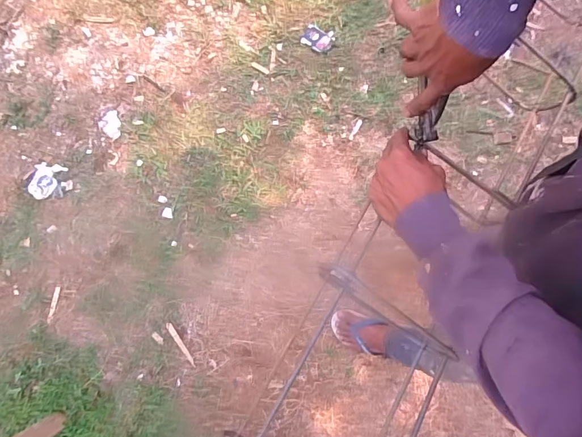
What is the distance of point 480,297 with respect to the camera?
1.121 ft

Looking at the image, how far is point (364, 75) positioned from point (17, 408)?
58.83 inches

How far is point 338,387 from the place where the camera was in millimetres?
1146

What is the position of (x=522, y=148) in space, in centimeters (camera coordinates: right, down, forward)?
(78.9, -23.9, 136.3)

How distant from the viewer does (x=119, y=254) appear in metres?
1.263

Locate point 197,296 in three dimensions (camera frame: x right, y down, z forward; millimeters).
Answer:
(-289, 240, 1229)

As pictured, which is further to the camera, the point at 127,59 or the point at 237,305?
the point at 127,59

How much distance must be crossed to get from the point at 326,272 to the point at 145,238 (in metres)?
0.584

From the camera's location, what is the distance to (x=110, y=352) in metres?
1.194

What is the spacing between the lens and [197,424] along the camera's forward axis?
112.5 centimetres

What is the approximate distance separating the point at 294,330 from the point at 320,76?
34.11 inches

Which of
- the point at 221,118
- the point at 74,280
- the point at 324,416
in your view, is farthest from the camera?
the point at 221,118

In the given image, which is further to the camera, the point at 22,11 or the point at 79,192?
the point at 22,11

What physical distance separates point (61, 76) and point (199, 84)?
1.618 ft

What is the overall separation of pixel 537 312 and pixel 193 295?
104.4cm

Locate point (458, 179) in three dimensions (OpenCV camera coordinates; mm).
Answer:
(549, -127, 1308)

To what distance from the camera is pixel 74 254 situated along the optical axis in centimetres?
125.9

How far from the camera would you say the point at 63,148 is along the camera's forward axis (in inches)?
53.29

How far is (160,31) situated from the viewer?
4.804 ft

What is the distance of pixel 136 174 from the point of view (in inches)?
51.94

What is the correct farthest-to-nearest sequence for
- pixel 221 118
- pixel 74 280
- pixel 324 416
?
pixel 221 118 → pixel 74 280 → pixel 324 416

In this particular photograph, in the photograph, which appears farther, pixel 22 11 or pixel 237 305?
pixel 22 11

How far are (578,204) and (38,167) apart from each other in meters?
1.464
